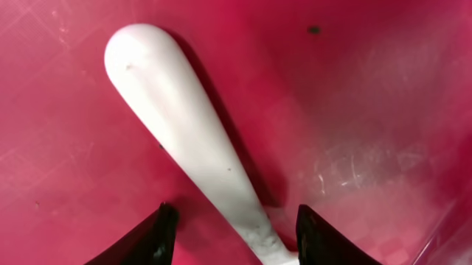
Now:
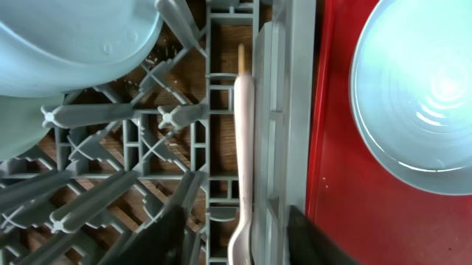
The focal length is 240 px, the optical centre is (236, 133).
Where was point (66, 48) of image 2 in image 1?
out of view
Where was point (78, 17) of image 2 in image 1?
out of view
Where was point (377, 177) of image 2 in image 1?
out of view
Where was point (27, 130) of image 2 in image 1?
out of view
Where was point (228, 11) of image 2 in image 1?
out of view
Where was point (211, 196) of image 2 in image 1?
out of view
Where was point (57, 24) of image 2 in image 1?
out of view
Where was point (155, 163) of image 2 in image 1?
out of view
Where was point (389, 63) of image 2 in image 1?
out of view
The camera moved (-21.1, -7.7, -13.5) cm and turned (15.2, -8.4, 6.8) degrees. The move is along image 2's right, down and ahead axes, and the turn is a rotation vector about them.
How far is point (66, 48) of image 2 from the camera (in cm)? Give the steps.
Same point in image 1: out of view, so can't triangulate
Depth by eye: about 9.4 cm
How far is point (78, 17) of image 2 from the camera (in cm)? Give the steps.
Same point in image 1: out of view, so can't triangulate
Depth by eye: about 9.5 cm
